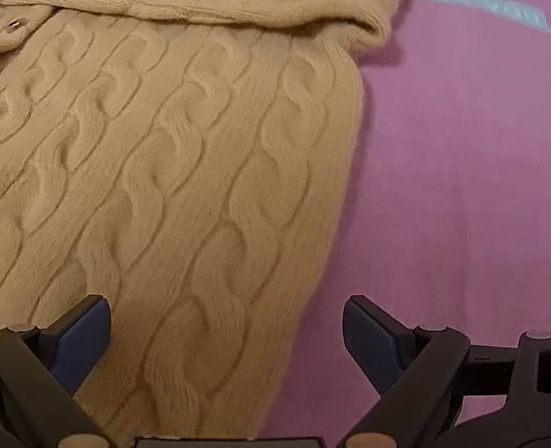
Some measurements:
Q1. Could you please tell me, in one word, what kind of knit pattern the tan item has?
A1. Cable

Q2. If you measured straight from the spot at x=206, y=279 to the spot at x=503, y=33 with a ruler, what would you get? Roughly is fine.
A2. Approximately 329 millimeters

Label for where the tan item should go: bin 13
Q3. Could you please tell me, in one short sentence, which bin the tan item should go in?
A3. The tan item should go in bin 13.

Q4. Kindly provide the distance between the pink bedspread located at x=544, y=153 and the spot at x=133, y=319. Roughly is fine.
A4. Approximately 239 millimeters

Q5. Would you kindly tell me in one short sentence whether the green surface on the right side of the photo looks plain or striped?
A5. The surface on the right is actually purple rather than green, and it looks plain.

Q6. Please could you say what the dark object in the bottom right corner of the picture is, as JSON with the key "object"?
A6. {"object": "gripper finger"}

Q7. With the spot at x=335, y=285 as zero, what's the depth of the pink bedspread located at x=544, y=153? Roughly is fine.
A7. Approximately 71 millimeters

Q8. I need the depth offset of the spot at x=42, y=145 relative to the spot at x=206, y=279, please. Roughly is fine.
A8. Approximately 33 millimeters

